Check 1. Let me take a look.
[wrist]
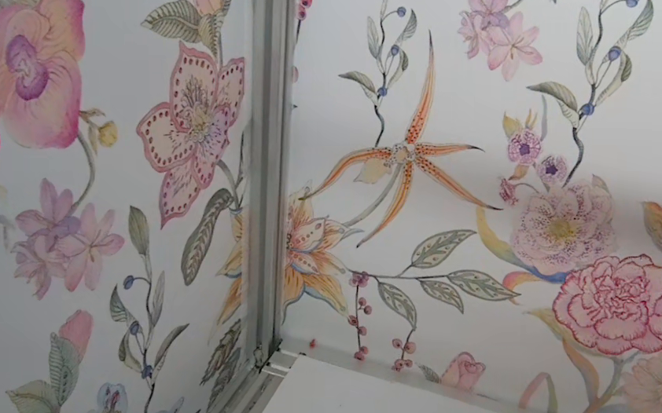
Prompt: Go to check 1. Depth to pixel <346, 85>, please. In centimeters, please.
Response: Roughly 60.4 cm from the viewpoint.

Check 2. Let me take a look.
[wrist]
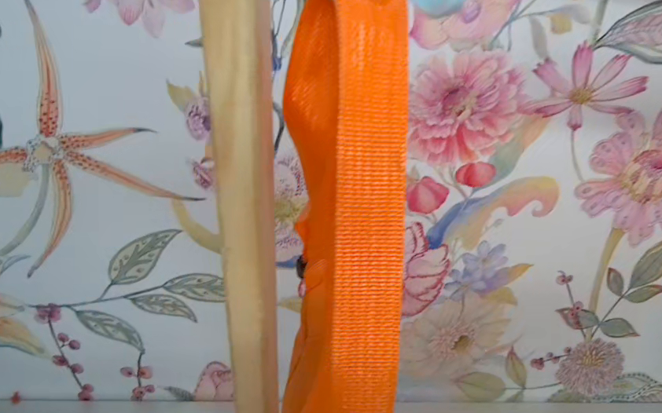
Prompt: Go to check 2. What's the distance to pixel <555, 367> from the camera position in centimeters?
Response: That's 61.2 cm.

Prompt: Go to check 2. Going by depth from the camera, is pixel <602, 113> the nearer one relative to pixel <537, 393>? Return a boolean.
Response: True

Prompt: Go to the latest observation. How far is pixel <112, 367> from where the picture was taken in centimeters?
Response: It's about 61.6 cm away.

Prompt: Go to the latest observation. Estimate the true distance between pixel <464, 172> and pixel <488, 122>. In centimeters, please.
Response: They're about 5.1 cm apart.

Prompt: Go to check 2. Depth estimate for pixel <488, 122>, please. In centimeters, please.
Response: 46.7 cm from the camera.

